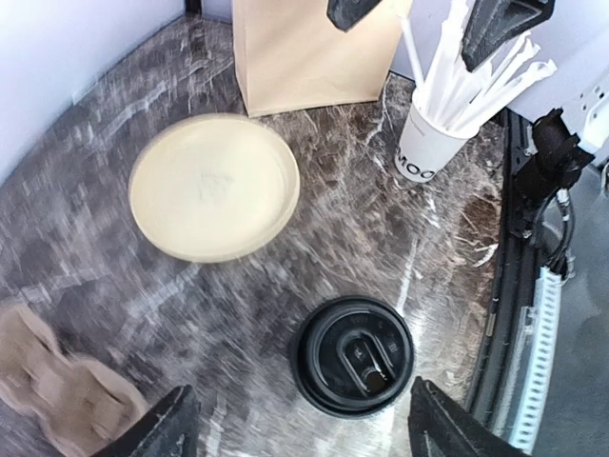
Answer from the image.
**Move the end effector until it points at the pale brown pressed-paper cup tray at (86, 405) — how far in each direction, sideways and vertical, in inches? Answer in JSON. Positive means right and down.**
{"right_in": -8.6, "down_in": 7.0}

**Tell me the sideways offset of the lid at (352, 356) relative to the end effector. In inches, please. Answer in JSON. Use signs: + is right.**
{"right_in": 1.3}

